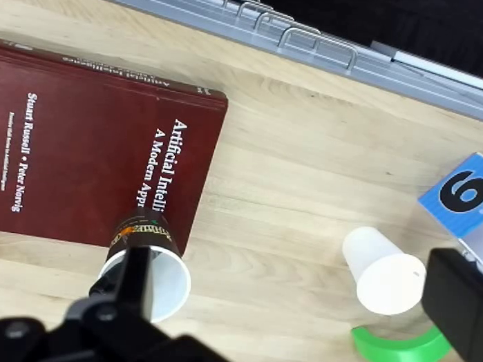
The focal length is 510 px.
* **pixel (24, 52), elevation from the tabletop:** 1.1 in.
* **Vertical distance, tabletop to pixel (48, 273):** 0.0 in.
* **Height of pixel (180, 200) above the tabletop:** 1.5 in.
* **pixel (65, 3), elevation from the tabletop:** 0.0 in.
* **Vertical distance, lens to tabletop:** 21.1 in.
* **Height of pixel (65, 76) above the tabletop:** 1.4 in.
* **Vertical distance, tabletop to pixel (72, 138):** 1.4 in.
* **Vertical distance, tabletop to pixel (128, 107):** 1.5 in.
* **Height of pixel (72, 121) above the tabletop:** 1.4 in.
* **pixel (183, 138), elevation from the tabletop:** 1.5 in.
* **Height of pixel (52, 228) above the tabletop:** 1.5 in.
